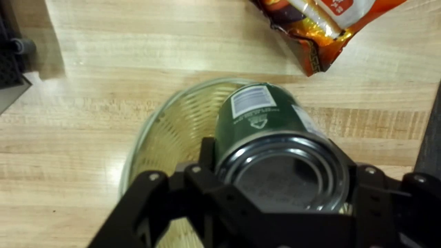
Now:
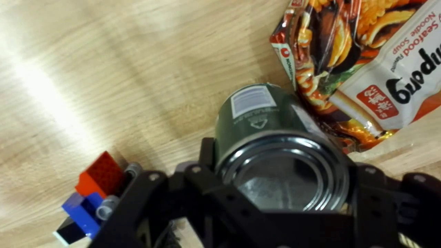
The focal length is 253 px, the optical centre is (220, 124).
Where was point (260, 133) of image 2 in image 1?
moved
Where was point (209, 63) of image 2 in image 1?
out of view
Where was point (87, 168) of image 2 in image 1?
out of view
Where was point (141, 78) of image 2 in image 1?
out of view
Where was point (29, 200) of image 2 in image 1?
out of view
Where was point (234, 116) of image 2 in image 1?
moved
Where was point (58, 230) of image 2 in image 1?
out of view
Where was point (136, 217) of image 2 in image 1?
on the gripper
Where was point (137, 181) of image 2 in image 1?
on the gripper
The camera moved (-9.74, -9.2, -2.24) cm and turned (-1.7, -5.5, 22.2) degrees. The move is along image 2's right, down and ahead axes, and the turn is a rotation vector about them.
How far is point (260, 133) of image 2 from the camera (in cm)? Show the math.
Same point in image 1: it moved, so can't triangulate
Estimated depth ≈ 12.5 cm
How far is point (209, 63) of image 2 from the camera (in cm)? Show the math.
Same point in image 1: out of view, so can't triangulate
Estimated depth ≈ 19.3 cm
